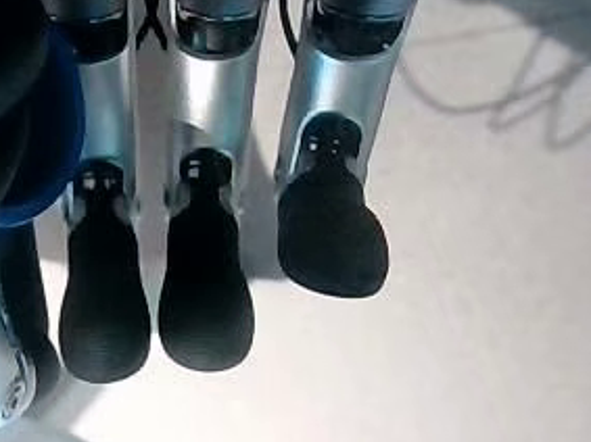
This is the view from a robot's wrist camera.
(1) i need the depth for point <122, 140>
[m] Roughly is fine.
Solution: 0.14m.
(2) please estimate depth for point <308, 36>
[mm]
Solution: 139mm.
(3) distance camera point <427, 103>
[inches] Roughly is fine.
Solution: 24in.
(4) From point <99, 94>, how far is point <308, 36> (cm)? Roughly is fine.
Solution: 4cm.
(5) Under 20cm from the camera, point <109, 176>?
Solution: Yes.
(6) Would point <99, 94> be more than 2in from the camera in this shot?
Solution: Yes.
